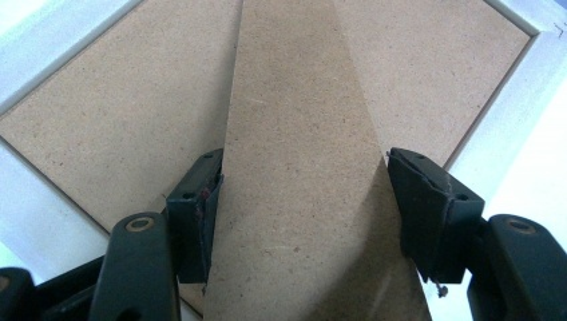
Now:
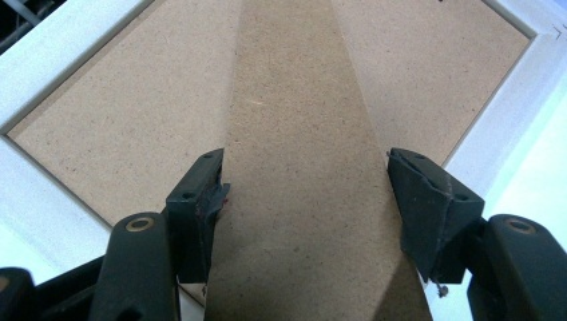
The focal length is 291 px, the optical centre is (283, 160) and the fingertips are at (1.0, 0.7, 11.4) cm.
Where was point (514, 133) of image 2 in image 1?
[521, 129]
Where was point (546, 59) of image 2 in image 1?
[549, 56]
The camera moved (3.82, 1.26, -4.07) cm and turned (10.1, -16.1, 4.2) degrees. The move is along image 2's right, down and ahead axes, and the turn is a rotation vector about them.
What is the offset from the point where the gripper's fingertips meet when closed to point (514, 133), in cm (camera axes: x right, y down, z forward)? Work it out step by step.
In image 1: (521, 129)
Lens distortion: small
With the camera's turn undone = (521, 129) rotated by (-10.1, 16.1, -4.2) degrees = (697, 152)
Shift in x = 697 − 514 = 183 px
Pixels from centre = 697 − 283 = 414 px
Depth = (focal length × move right − pixels from centre × move ahead) / shift = (291 × 3.82 − 414 × (-4.07)) / 183 = (1111.62 − (-1684.98)) / 183 = 2796.6 / 183 = 15.3 cm
Right of the camera ≈ 12.3 cm
Down from the camera ≈ -1.5 cm
Offset = (right, down, depth) − fingertips = (12.3, -1.5, 15.3) − (1.0, 0.7, 11.4) = (11.3, -2.2, 3.9) cm
Between the fingers? no
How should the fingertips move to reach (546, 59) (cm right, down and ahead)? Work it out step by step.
In image 1: (549, 56)
Lens distortion: small
With the camera's turn undone = (549, 56) rotated by (-10.1, 16.1, -4.2) degrees = (717, 55)
Shift in x = 717 − 546 = 171 px
Pixels from centre = 717 − 283 = 434 px
Depth = (focal length × move right − pixels from centre × move ahead) / shift = (291 × 3.82 − 434 × (-4.07)) / 171 = (1111.62 − (-1766.38)) / 171 = 2878 / 171 = 16.8 cm
Right of the camera = (x − centre x) × depth / focal length = (546 − 283) × 16.8 / 291 = 15.2 cm
Down from the camera = (y − centre y) × depth / focal length = (59 − 160) × 16.8 / 291 = -5.8 cm
Offset = (right, down, depth) − fingertips = (15.2, -5.8, 16.8) − (1.0, 0.7, 11.4) = (14.2, -6.5, 5.4) cm
Between the fingers? no
